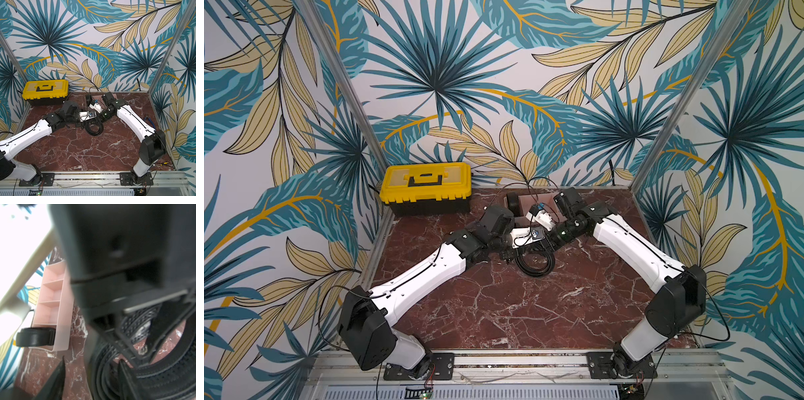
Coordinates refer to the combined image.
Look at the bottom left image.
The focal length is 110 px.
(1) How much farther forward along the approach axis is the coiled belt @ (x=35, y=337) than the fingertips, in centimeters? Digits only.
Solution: 15.7
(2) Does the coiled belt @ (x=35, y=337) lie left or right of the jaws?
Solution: left
